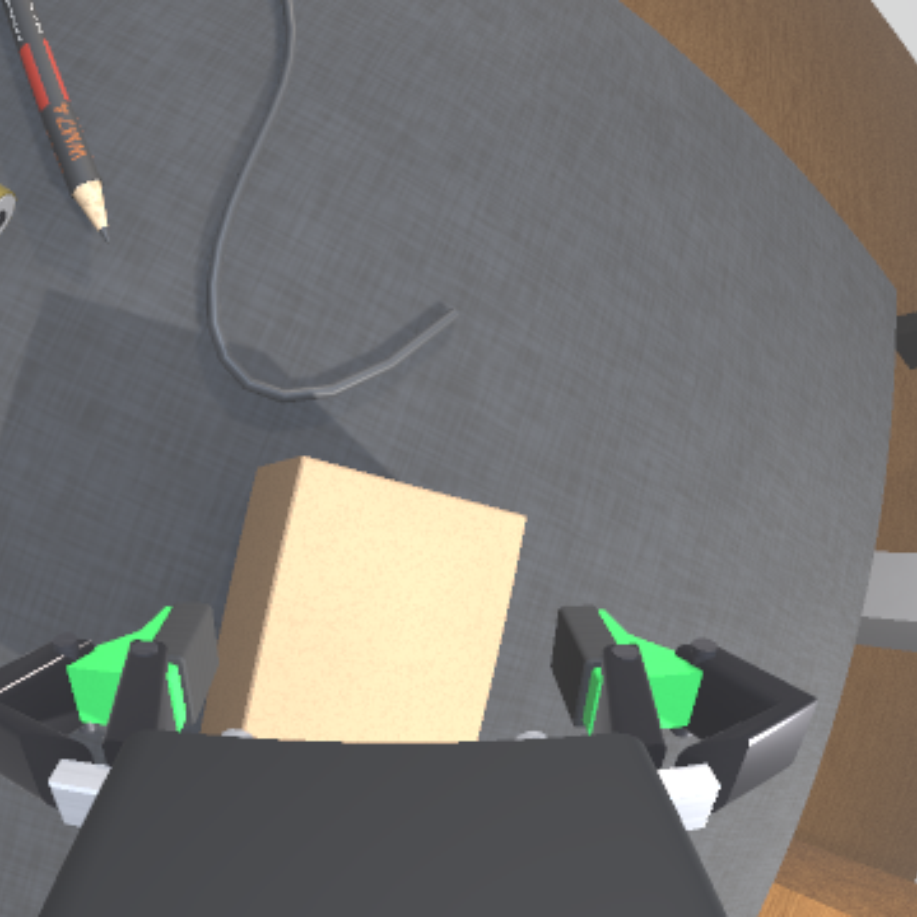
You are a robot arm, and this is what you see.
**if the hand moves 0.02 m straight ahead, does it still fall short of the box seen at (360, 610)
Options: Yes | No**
Yes

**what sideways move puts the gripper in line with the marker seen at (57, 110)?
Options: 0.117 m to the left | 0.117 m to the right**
0.117 m to the left

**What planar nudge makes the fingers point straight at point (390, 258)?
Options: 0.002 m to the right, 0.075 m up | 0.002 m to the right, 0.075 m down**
0.002 m to the right, 0.075 m up

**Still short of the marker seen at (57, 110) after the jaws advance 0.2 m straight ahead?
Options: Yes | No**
No

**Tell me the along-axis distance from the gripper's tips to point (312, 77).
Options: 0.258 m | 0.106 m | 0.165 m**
0.165 m

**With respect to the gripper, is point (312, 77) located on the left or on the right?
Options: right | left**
left

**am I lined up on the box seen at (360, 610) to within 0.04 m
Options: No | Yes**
Yes

